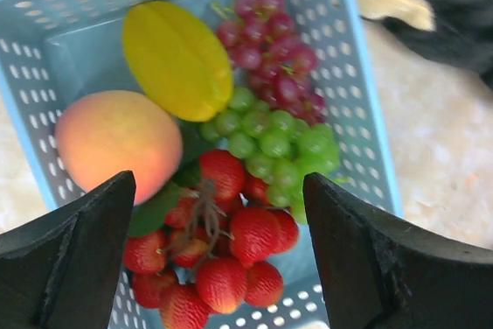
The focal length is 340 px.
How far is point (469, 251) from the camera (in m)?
0.066
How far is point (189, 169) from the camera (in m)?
0.234
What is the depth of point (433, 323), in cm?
6.2
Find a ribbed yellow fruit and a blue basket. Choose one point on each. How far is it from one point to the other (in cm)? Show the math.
Ribbed yellow fruit: pixel (177, 59), depth ≈ 22.5 cm
Blue basket: pixel (49, 19), depth ≈ 21.8 cm
Gap in the image plane ≈ 8.5 cm
Depth gap = 22.5 - 21.8 = 0.7 cm
Total distance = √(gap in the image plane² + depth gap²) = √(8.5² + 0.7²) = 8.5 cm
